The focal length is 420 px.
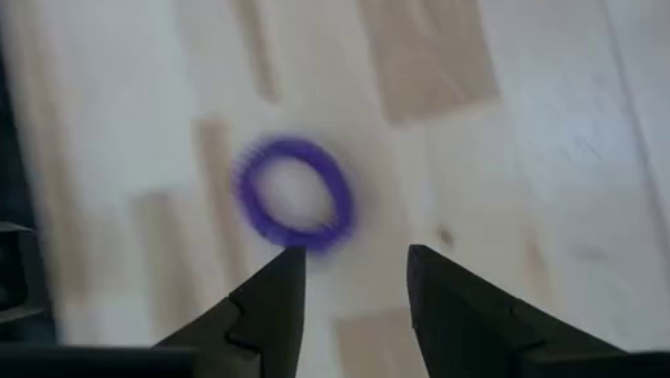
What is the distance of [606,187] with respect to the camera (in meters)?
0.165

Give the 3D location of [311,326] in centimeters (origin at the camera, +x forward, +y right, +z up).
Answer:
(18.9, -1.1, -6.1)

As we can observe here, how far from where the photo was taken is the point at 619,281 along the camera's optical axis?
0.164m

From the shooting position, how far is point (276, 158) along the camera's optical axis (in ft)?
0.630

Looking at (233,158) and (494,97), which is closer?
(494,97)

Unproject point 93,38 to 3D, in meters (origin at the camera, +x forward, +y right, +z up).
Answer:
(0.214, -0.126, 0.078)

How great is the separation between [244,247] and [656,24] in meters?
0.187

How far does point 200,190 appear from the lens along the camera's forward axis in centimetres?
20.1

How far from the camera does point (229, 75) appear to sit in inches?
7.79

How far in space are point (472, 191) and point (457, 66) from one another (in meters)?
0.052

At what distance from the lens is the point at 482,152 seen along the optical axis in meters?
0.174

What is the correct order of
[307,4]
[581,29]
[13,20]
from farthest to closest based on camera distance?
[13,20]
[307,4]
[581,29]

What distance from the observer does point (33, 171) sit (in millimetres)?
221

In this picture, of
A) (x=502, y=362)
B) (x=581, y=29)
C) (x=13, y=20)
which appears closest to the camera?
(x=502, y=362)

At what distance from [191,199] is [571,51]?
0.174 metres

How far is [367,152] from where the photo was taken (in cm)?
18.4

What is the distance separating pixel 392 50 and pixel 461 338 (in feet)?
0.449

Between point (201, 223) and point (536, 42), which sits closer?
point (536, 42)

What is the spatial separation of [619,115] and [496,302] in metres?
0.130

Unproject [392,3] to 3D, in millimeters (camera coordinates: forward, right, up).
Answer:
(182, 24, 79)

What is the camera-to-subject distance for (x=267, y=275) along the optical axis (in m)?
0.084

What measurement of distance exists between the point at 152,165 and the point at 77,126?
0.164 ft

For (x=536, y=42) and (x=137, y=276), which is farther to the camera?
(x=137, y=276)
